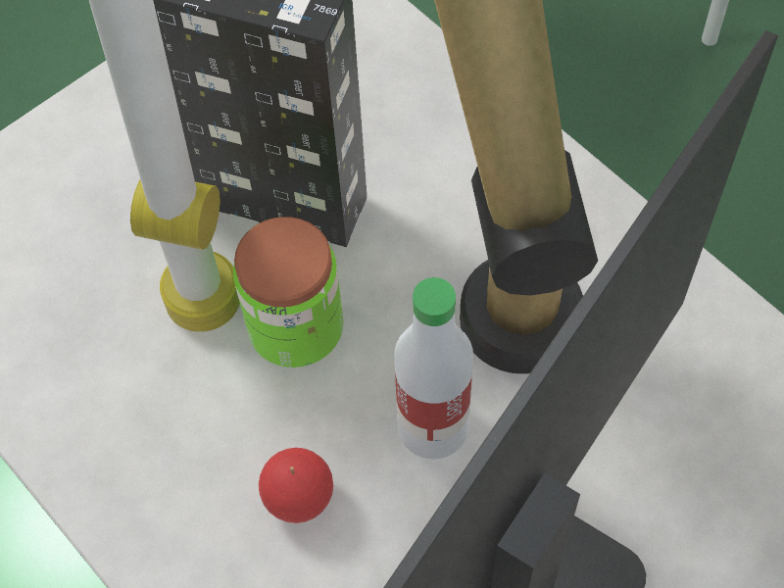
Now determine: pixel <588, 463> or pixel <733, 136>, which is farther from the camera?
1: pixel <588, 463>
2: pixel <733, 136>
1: pixel <588, 463>

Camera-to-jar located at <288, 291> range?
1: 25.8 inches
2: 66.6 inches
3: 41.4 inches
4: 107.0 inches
3: 41.4 inches

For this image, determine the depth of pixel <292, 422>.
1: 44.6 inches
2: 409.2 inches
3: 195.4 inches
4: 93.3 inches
1: 44.6 inches

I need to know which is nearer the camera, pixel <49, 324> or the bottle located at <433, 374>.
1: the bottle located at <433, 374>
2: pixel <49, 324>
1: the bottle located at <433, 374>

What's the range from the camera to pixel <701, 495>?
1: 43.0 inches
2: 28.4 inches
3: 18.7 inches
1: 43.0 inches

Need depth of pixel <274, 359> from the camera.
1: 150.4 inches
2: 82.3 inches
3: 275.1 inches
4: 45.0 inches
4: 45.0 inches

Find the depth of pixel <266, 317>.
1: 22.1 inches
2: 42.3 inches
2: 42.3 inches

